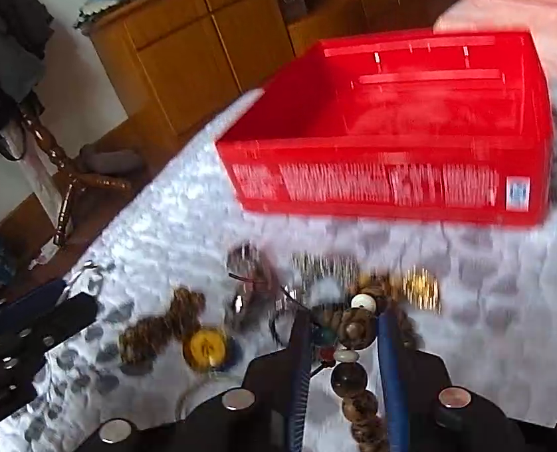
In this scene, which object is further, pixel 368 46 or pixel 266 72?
pixel 266 72

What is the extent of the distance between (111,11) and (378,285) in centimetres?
163.8

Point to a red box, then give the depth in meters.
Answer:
[385, 186], 0.261 meters

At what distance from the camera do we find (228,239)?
332 millimetres

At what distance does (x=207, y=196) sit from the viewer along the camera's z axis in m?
0.393

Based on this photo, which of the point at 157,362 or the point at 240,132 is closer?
the point at 157,362

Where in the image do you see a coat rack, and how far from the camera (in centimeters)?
(48,144), 142.7 centimeters

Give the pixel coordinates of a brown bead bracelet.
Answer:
(355, 382)

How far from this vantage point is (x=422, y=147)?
8.94 inches

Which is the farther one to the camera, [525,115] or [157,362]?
[525,115]

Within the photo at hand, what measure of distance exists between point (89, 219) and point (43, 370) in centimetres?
145.3

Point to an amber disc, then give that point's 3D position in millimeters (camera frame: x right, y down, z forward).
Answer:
(209, 349), at (-45, 76, 245)

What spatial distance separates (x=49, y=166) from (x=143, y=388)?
5.431ft

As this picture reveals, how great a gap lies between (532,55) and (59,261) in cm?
163.1

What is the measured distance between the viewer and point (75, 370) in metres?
0.276

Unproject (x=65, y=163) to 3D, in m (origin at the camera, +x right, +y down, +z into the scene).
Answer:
(-0.879, -0.243, 1.495)

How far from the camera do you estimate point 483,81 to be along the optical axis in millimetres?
379

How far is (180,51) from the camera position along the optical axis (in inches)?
61.04

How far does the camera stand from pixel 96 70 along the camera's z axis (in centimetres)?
174.5

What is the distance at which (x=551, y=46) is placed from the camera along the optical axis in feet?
1.863

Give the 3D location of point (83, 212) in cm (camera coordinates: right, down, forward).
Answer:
(-86.9, -5.6, 166.5)
